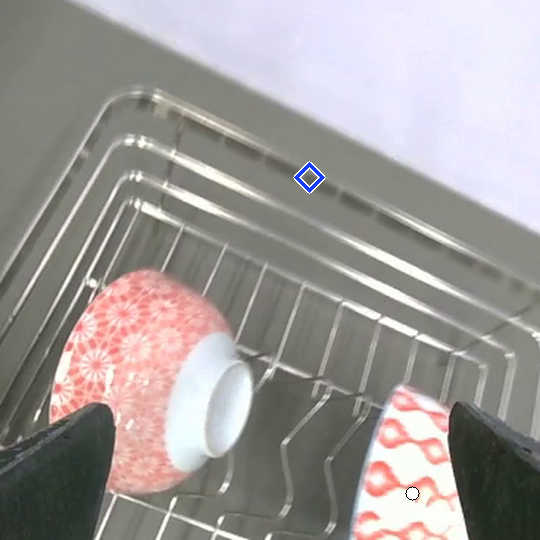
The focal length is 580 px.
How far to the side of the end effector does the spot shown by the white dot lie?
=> Looks like 6.0 centimetres to the right.
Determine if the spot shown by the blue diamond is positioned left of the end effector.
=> no
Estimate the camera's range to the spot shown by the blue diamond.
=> Approximately 44.8 centimetres.
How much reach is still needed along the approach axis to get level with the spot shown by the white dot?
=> The spot shown by the white dot is 3.7 centimetres ahead.
